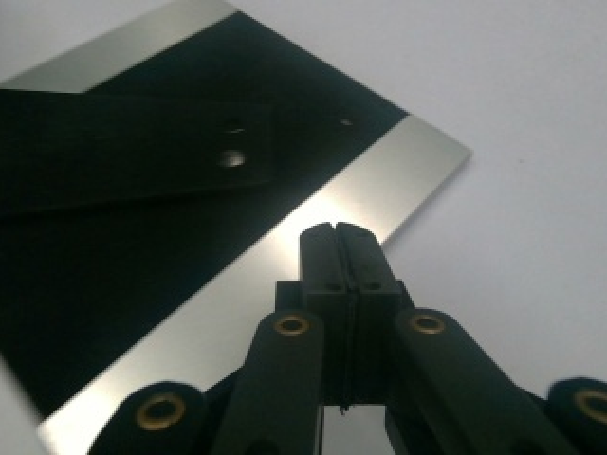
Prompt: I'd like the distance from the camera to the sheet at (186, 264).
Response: Approximately 126 mm

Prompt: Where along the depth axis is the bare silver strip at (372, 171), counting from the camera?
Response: Approximately 152 mm

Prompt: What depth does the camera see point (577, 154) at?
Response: Approximately 162 mm

